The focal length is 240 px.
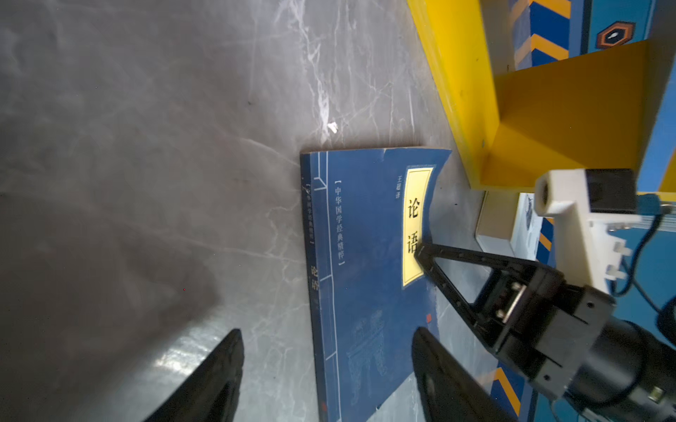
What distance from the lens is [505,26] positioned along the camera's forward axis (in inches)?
11.97

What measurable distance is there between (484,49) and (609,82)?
5.78 inches

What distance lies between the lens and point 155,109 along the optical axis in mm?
86

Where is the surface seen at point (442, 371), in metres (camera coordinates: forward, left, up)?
(0.073, -0.035, -0.048)

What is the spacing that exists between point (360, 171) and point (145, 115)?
0.347 ft

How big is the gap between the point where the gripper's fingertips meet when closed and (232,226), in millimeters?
63

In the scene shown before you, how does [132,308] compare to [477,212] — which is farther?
[477,212]

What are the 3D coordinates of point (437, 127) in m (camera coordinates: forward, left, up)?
(0.232, -0.107, 0.073)

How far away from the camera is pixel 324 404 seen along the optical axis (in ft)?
0.514

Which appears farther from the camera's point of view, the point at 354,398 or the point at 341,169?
the point at 354,398

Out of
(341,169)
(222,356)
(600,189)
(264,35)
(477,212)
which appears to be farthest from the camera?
(477,212)

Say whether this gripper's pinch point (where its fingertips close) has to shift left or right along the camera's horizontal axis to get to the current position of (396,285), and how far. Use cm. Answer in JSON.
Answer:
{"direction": "right", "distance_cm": 5.6}

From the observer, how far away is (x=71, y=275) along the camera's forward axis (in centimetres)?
7.6

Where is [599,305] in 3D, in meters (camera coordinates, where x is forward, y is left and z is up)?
(0.129, -0.148, -0.050)

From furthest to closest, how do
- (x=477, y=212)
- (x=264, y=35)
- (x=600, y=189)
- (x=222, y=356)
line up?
(x=477, y=212)
(x=600, y=189)
(x=264, y=35)
(x=222, y=356)

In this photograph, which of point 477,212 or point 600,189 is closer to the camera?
point 600,189

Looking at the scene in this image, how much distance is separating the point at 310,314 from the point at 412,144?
153mm

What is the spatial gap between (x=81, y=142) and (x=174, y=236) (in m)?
0.040

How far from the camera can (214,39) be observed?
0.096 m

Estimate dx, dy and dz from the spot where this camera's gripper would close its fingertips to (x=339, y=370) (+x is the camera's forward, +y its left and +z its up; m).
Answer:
(0.064, -0.008, -0.052)

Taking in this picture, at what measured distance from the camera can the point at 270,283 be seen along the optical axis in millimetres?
125

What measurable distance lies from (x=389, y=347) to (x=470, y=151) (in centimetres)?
21.2

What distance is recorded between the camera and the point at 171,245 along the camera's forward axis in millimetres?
94

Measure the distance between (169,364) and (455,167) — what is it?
28.9cm

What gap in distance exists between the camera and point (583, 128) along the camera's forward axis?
0.843ft

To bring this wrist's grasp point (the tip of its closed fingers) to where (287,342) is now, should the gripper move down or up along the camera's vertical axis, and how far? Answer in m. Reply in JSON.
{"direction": "down", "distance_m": 0.022}

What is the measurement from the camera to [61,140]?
0.234ft
